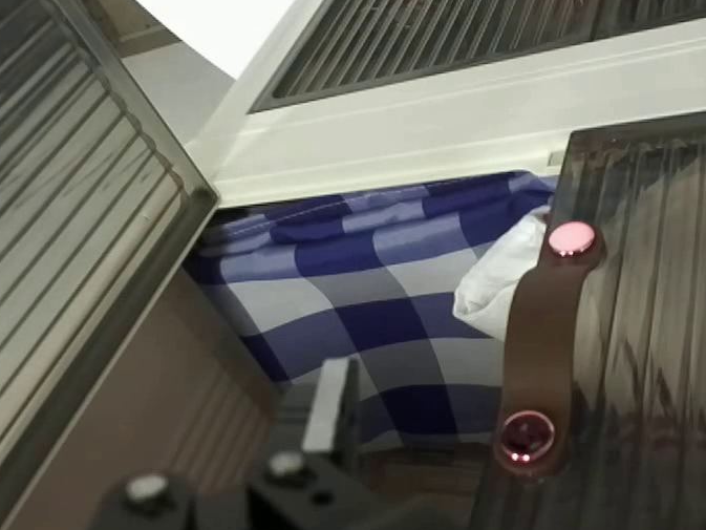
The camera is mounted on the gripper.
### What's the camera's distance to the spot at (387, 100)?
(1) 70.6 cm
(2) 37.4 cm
(2)

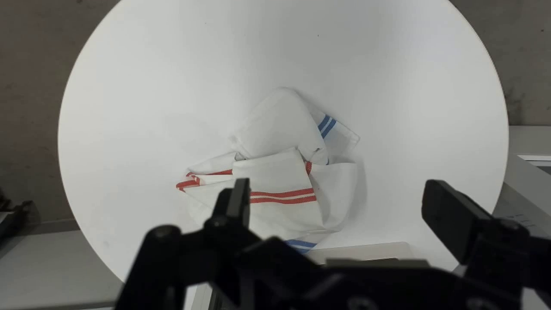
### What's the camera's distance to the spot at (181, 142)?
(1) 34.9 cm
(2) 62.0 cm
(2)

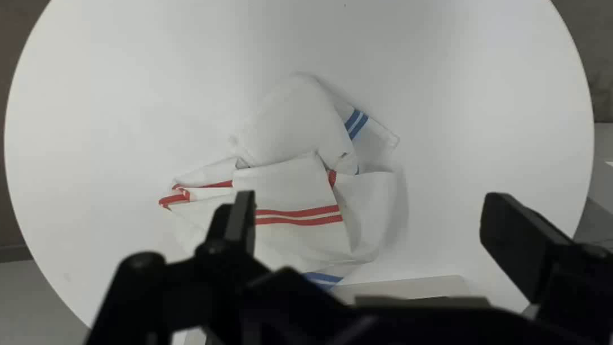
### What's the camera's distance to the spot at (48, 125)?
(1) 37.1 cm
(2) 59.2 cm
(2)

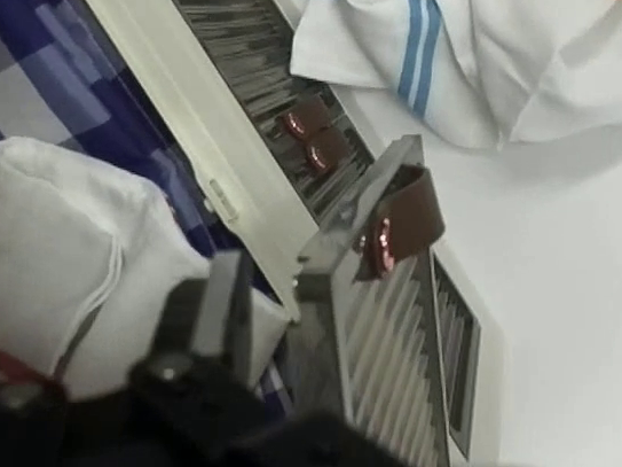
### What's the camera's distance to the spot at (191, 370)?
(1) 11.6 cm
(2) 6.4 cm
(1)

